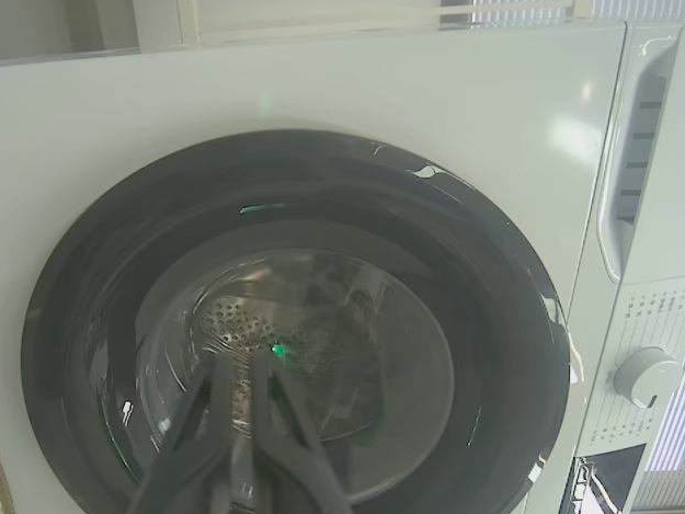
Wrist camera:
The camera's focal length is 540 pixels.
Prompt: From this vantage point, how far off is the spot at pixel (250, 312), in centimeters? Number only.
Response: 49.9

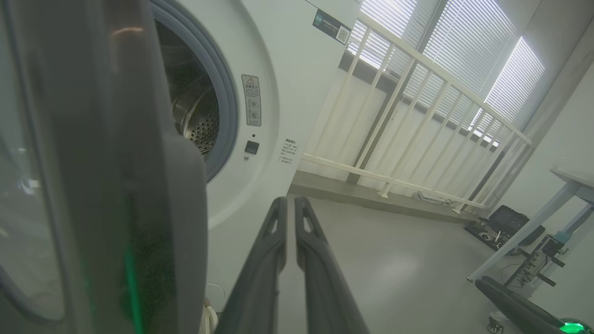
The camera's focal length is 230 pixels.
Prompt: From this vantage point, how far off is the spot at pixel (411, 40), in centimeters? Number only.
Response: 149.9

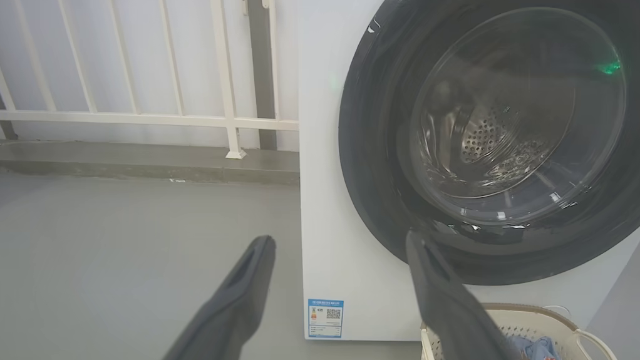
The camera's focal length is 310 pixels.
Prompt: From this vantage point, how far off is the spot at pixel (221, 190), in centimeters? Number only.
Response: 128.4

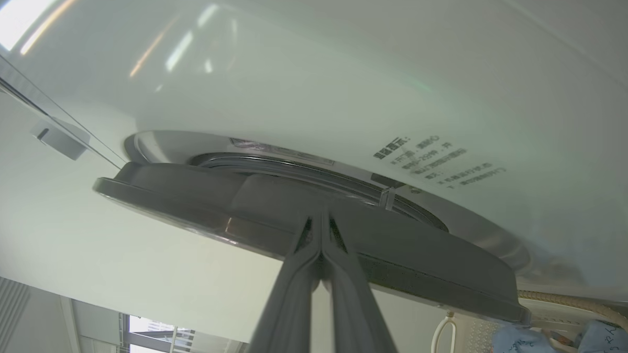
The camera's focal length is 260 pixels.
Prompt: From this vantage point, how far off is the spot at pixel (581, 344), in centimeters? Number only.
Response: 31.4

